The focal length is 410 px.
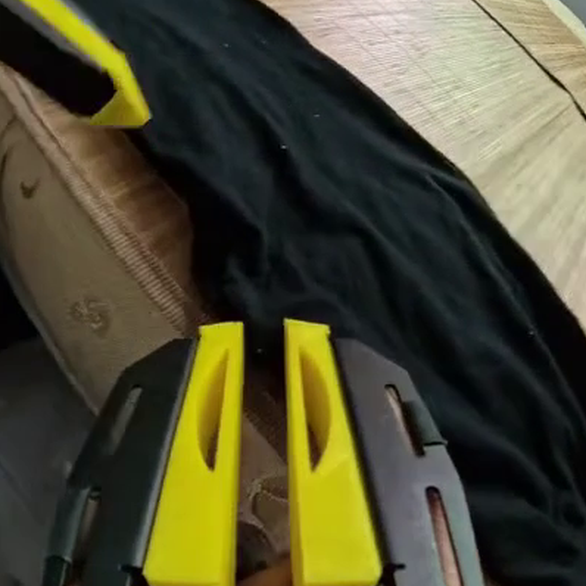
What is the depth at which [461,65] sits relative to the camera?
539mm

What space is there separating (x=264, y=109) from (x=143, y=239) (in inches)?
5.96

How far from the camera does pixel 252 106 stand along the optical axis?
0.307 meters

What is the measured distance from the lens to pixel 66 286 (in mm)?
284

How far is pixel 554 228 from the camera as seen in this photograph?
0.449 meters

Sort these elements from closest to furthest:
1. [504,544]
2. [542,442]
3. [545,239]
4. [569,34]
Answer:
[504,544], [542,442], [545,239], [569,34]

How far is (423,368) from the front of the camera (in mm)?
270

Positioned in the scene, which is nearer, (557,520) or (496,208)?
(557,520)

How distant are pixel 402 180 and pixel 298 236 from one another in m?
0.129

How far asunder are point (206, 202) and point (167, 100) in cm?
10.7

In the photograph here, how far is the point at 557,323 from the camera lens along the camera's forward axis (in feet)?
1.101

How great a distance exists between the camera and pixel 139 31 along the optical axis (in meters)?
0.316

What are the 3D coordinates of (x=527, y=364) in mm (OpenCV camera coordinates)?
(199, 55, 312)

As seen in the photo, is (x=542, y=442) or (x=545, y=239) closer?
(x=542, y=442)

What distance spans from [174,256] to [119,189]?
6.1 centimetres

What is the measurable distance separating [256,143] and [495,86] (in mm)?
469

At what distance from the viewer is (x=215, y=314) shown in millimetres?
228

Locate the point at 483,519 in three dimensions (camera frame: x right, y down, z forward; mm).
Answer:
(130, 145, 230)

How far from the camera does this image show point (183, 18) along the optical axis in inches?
13.78

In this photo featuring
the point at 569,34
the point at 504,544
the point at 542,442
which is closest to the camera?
the point at 504,544

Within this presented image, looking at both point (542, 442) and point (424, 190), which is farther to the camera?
point (424, 190)

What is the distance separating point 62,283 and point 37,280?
49 millimetres

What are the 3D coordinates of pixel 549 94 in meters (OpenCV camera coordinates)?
(0.475, -0.378, 0.642)
